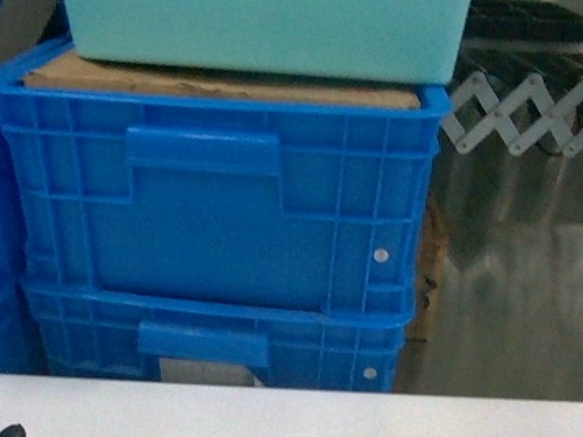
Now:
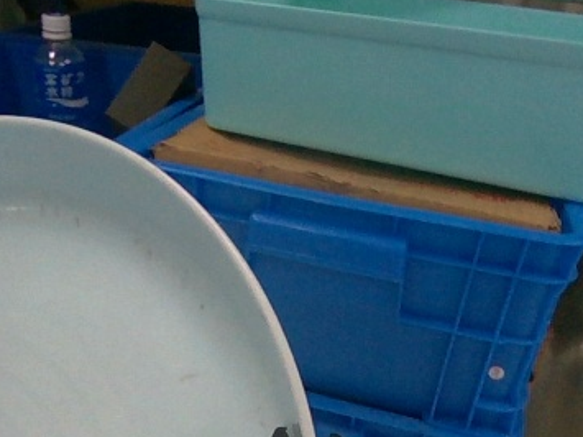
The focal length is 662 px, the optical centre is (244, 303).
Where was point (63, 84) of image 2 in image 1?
out of view
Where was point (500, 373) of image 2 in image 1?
[384, 255]
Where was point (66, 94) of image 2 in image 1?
out of view
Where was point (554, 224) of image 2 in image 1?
[414, 104]
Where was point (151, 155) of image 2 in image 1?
[21, 84]
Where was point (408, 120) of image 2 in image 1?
[269, 24]
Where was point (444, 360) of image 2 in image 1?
[331, 250]
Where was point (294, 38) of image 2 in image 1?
out of view
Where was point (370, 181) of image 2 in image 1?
[241, 88]
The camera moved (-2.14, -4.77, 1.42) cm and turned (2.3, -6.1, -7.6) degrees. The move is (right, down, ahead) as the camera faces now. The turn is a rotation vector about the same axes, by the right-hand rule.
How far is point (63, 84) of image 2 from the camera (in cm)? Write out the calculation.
In image 1: out of view, so can't triangulate
Depth by eye: about 74.0 cm
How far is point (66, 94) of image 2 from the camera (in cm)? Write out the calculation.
In image 1: out of view, so can't triangulate
Depth by eye: about 74.6 cm
